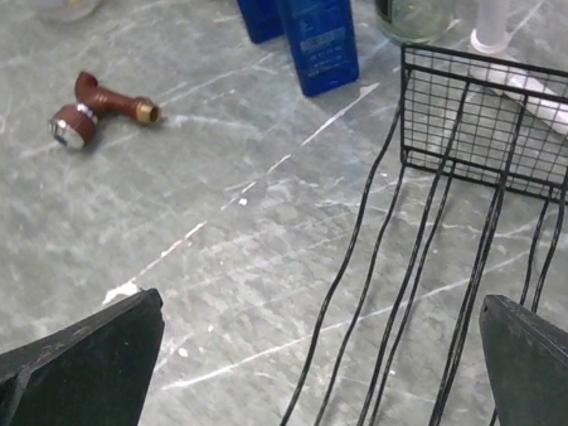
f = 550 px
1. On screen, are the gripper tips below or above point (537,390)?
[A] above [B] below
A
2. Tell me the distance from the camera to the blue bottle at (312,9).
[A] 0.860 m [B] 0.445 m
B
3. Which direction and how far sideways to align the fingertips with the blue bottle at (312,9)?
0.018 m to the left
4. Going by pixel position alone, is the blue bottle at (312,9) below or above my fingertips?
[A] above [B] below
A
